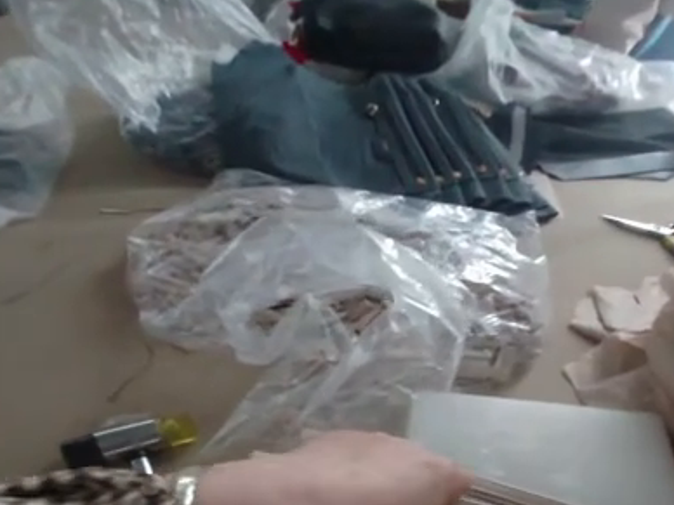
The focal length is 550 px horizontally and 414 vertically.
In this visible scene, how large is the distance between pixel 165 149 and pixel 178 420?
0.41 metres

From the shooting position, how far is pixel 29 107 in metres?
0.76

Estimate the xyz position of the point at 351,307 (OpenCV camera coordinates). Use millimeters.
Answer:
(12, 60, 472)

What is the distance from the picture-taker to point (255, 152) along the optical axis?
67.6 centimetres

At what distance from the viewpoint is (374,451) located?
241 mm

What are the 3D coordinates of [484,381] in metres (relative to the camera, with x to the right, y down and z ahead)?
(0.119, 0.136, 0.423)

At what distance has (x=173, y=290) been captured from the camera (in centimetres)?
46.7

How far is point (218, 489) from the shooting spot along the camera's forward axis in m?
0.19

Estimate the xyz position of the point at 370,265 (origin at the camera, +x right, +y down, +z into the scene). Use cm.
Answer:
(1.9, 1.0, 31.7)

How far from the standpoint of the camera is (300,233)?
35.5 centimetres

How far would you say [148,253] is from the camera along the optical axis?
501 millimetres

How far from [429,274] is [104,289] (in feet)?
1.05

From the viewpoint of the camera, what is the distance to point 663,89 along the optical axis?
95.1cm

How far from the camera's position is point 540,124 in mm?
806
